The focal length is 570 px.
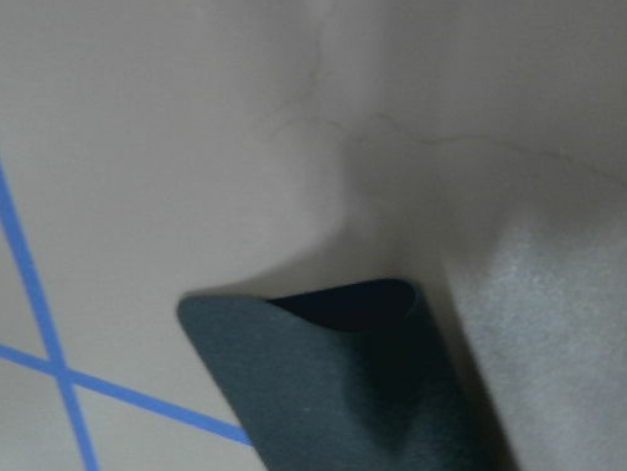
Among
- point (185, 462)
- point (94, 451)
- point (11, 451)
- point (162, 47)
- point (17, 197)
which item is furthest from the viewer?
point (11, 451)

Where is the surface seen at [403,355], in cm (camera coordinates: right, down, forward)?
(2.4, 3.2, 15.6)

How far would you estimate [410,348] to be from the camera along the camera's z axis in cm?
15.5

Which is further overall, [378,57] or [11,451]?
[11,451]

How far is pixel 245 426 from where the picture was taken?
0.20 meters

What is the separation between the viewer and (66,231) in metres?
0.19

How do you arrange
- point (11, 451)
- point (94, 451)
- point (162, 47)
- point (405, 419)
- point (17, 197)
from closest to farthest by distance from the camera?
point (162, 47)
point (405, 419)
point (17, 197)
point (94, 451)
point (11, 451)

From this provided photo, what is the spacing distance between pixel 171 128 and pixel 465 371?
10.4cm

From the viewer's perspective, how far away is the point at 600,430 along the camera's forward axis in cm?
15.4

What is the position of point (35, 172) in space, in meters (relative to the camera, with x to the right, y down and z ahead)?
(-0.089, -0.020, 0.180)

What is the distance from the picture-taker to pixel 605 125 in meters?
0.11

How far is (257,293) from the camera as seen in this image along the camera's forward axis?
174 mm

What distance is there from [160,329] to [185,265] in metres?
0.04

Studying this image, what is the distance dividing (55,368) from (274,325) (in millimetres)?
126

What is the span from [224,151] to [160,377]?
0.358 ft

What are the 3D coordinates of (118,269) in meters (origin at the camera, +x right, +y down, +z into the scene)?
(-0.066, 0.011, 0.192)

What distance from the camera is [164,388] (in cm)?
22.2

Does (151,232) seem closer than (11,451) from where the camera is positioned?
Yes

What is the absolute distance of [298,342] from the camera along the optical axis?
0.17m

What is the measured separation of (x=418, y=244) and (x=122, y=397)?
15.5cm

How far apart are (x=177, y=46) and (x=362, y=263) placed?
0.236 ft

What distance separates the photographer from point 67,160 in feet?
0.56

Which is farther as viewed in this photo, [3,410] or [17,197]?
[3,410]
